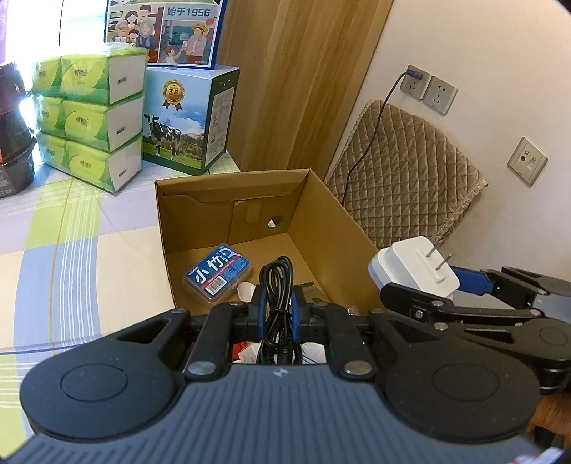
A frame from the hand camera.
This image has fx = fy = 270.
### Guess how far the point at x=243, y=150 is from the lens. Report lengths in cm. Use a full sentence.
The distance from the camera to the point at x=243, y=150 is 73.5 centimetres.

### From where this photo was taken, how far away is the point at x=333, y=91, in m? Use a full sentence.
The distance from the camera to the point at x=333, y=91 is 0.737 metres.

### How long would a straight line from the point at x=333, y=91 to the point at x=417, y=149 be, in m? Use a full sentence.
The distance of the point at x=333, y=91 from the point at x=417, y=149 is about 0.313 metres.

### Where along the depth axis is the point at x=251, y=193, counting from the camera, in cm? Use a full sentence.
In this image, the depth of the point at x=251, y=193 is roughly 34.9 centimetres.

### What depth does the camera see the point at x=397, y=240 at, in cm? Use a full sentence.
In this image, the depth of the point at x=397, y=240 is roughly 69.3 centimetres.

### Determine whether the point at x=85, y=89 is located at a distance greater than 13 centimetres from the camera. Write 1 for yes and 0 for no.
1

